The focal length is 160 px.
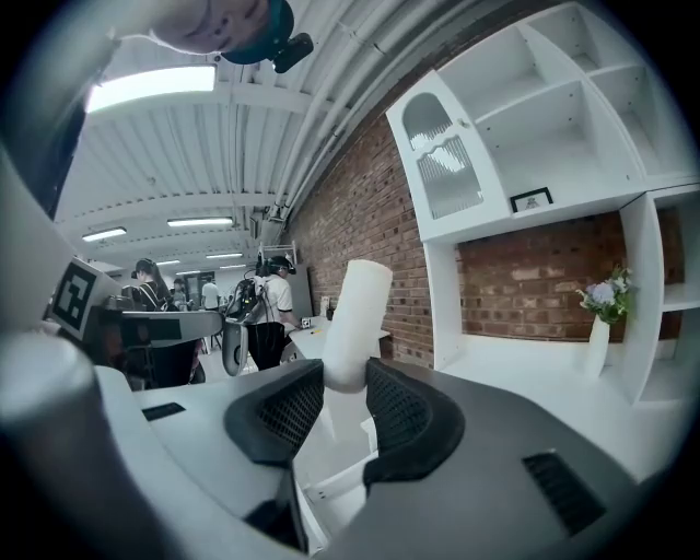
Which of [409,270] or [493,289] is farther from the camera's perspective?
[409,270]

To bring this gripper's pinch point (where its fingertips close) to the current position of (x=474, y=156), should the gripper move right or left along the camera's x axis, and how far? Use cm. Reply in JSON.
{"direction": "right", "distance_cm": 37.1}

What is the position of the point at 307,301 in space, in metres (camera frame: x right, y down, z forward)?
(-0.588, 0.384, 2.387)

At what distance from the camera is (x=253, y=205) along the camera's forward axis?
8.162 ft

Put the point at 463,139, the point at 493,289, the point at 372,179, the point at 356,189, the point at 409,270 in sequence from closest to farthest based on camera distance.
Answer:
the point at 463,139, the point at 493,289, the point at 409,270, the point at 372,179, the point at 356,189

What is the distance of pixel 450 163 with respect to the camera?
1.362 feet

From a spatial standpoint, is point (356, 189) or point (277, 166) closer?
point (356, 189)

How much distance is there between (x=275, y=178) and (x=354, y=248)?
1.937 m

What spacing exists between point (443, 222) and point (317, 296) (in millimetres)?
2052

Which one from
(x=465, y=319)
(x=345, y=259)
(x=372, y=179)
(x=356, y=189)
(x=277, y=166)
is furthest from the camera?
(x=277, y=166)

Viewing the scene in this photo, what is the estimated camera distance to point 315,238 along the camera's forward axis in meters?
2.181

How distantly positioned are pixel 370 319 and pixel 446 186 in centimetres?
55.3

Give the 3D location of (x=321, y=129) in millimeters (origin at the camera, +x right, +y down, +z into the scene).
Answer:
(-237, -1302, 1180)

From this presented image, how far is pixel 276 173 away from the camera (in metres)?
2.142

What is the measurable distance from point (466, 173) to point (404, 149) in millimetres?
286

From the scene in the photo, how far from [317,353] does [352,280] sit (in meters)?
0.961

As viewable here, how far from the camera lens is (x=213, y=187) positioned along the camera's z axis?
2.007 m

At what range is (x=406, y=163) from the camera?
1.805 feet

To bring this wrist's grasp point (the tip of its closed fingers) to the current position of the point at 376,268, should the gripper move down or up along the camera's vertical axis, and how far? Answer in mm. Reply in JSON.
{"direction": "up", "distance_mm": 58}

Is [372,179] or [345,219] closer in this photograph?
[372,179]

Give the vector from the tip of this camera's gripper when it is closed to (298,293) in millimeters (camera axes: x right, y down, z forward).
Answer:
(-706, 210, 2204)

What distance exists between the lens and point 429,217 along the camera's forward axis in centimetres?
51.3

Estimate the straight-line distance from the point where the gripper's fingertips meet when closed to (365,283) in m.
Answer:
0.051

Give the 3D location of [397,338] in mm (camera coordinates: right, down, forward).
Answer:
(356, 451, 1107)

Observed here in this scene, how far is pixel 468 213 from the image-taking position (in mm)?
399

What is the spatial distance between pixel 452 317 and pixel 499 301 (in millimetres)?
234

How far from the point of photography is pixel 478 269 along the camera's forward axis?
0.636 metres
